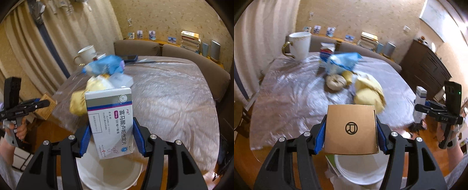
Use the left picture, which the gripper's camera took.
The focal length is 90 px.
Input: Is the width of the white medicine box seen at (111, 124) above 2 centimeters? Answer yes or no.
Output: yes
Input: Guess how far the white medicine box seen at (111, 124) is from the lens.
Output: 98 millimeters
